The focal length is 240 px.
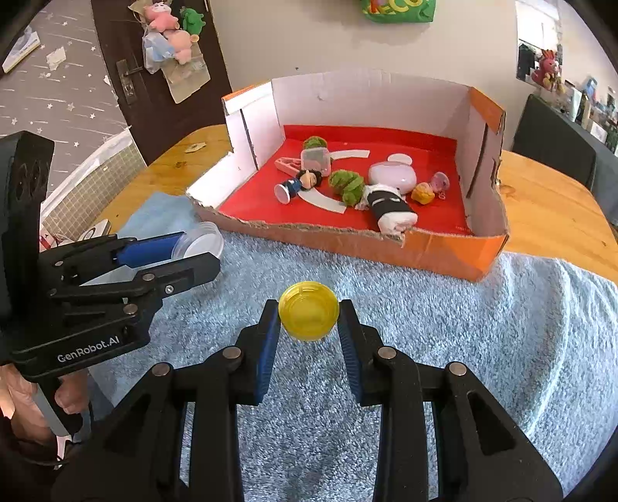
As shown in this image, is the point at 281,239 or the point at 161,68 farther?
the point at 161,68

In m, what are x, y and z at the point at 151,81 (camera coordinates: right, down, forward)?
(-0.813, -0.860, 0.816)

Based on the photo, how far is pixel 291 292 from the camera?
115 millimetres

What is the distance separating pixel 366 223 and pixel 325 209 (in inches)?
1.71

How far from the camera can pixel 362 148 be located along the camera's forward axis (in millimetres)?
305

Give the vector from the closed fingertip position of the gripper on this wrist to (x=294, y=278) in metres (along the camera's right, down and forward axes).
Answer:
(-0.011, -0.011, 0.056)

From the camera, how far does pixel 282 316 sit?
111mm

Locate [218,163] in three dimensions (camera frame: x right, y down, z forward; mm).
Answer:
(-99, -93, 244)

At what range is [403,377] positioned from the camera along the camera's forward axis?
0.061 meters

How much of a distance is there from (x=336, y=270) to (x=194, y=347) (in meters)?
0.127

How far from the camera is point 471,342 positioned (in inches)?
4.91

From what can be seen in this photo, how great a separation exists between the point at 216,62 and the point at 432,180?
164.2 cm

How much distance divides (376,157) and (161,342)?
1.033 ft

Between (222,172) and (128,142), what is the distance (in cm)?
101.9

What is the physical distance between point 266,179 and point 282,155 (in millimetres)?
63

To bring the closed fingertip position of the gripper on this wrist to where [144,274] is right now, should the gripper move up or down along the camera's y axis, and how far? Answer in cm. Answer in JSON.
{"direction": "up", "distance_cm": 2.2}

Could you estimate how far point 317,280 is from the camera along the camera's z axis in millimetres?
181

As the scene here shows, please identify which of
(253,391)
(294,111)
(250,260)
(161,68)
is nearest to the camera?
(253,391)

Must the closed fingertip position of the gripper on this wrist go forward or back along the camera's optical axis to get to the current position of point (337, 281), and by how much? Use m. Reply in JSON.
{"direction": "forward", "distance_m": 0.048}

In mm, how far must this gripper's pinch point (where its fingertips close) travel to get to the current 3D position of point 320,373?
45

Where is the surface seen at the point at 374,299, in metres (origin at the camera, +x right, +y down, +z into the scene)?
(0.048, 0.037, 0.163)

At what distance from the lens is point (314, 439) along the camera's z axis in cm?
10.7

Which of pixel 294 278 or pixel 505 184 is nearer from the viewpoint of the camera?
pixel 294 278

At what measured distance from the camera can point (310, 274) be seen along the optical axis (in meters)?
0.186

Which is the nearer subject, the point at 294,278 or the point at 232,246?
the point at 294,278

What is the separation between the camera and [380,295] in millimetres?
163

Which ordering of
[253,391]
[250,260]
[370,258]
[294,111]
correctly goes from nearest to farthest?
[253,391] < [370,258] < [250,260] < [294,111]
